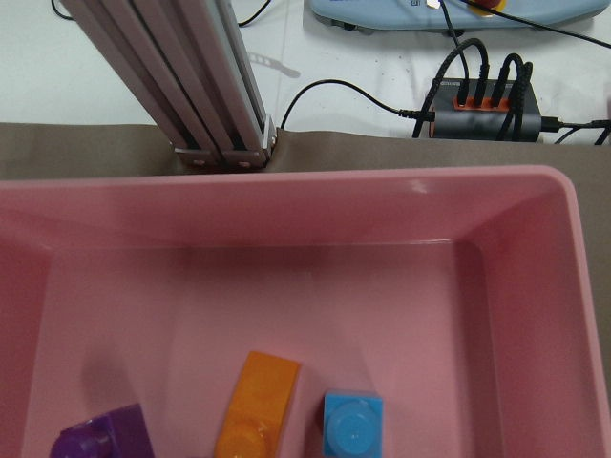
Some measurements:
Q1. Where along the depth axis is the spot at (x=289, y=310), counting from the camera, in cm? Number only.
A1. 29.2

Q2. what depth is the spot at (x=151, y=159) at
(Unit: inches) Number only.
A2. 13.1

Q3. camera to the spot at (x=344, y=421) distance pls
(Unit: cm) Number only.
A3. 21.9

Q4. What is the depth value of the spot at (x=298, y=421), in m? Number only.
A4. 0.273

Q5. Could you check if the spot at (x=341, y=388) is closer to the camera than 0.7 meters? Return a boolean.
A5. true

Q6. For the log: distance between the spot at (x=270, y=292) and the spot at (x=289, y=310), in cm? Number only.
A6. 1.8

